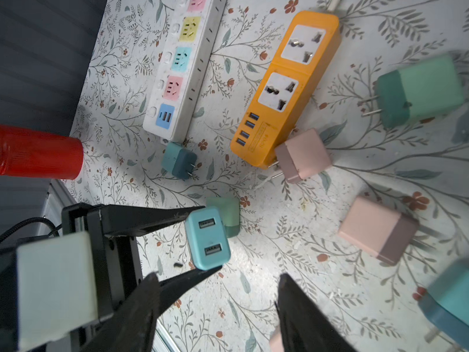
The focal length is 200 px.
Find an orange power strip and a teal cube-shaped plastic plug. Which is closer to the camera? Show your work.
Orange power strip: pixel (311, 40), depth ≈ 20.2 cm
Teal cube-shaped plastic plug: pixel (210, 250), depth ≈ 14.4 cm
Compare the depths: 14.4 < 20.2
Answer: teal cube-shaped plastic plug
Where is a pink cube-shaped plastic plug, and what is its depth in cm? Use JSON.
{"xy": [378, 229], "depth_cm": 16.5}
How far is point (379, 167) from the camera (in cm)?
18.9
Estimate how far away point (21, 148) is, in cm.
41.0
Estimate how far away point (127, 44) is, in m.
0.44
